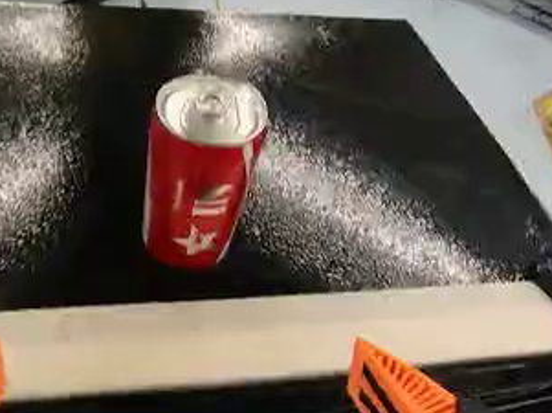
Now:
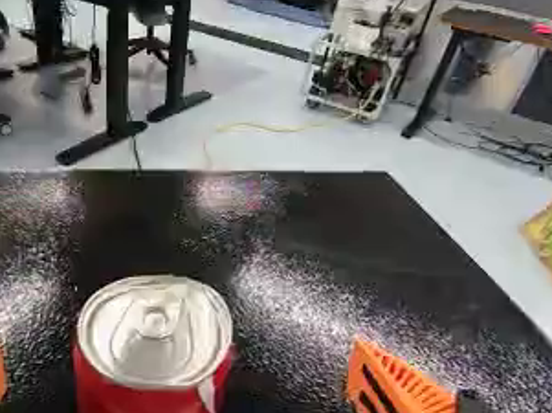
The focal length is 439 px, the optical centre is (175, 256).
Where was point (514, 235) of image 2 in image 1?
[526, 109]
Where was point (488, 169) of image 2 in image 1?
[518, 37]
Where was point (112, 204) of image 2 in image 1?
[144, 42]
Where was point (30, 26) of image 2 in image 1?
out of view
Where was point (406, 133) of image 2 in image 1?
out of view
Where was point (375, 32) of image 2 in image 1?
out of view
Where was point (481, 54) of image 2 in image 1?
out of view
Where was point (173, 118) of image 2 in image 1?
out of view
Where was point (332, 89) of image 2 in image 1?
out of view
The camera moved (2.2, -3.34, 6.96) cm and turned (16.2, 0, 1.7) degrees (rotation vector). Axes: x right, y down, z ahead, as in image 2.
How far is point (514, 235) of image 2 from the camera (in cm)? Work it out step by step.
Same point in image 1: (526, 109)
Lens distortion: small
Without the rotation = (526, 109) rotated by (-16.2, 0, -1.7) degrees = (505, 229)
Disparity in x = 505 - 514 = -9 px, too small to triangulate
Depth by eye ≈ 194.0 cm
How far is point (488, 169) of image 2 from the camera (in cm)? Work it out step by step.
Same point in image 1: (518, 37)
Lens distortion: small
Without the rotation = (518, 37) rotated by (-16.2, 0, -1.7) degrees = (482, 167)
Disparity in x = 482 - 488 = -6 px, too small to triangulate
Depth by eye ≈ 244.0 cm
